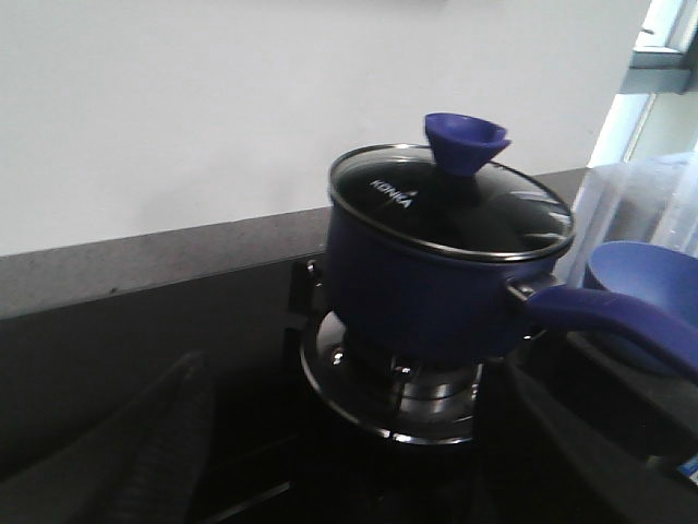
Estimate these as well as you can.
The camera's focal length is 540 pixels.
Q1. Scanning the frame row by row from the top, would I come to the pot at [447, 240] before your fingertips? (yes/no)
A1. Yes.

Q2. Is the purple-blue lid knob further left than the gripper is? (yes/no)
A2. no

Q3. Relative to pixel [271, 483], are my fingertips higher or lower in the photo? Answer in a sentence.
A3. In the photo, the fingertips appear higher than pixel [271, 483].

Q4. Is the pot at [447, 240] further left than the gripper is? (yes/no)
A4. no

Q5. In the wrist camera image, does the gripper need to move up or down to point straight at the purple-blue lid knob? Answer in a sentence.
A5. Nudge it up.

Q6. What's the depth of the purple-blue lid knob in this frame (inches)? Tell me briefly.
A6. Depth: 12.8 in.

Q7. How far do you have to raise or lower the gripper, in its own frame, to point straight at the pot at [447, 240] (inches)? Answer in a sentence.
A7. Move the gripper 1.3 in down.

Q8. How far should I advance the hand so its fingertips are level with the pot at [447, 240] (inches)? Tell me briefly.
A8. 7.2 in more.

